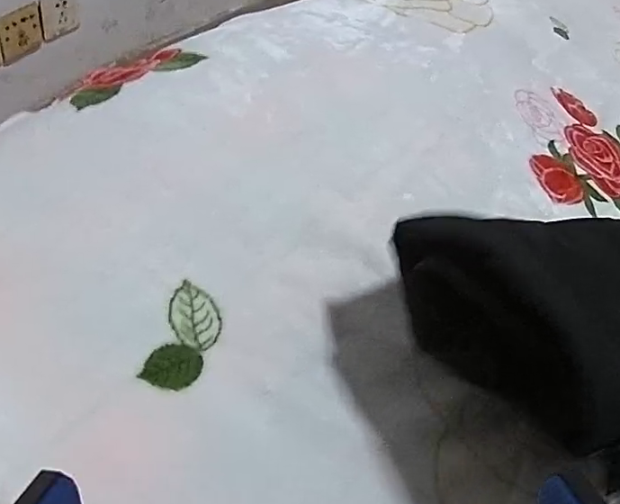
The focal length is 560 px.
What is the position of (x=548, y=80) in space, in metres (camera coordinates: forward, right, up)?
(0.492, 0.232, 0.173)

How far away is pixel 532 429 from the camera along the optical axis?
25.6 cm

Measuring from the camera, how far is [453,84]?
42.1 centimetres

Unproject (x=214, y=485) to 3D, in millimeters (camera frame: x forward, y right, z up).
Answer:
(203, -38, -92)

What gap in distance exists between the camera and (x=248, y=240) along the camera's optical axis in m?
0.278

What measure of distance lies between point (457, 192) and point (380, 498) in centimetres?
20.3

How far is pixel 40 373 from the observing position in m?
0.209

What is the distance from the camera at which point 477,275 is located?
22.9 centimetres

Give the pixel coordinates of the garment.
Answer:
[585,317]

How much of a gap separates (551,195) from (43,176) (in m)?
0.336

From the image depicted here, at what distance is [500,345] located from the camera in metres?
0.229

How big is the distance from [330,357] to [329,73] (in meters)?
0.216

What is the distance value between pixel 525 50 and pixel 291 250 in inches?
15.30

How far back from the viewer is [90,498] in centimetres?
18.5

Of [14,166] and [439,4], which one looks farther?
[439,4]

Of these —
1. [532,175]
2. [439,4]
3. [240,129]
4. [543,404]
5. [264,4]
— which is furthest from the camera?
[264,4]

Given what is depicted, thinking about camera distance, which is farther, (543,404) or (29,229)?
(29,229)

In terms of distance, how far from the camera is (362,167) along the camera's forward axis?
331 millimetres
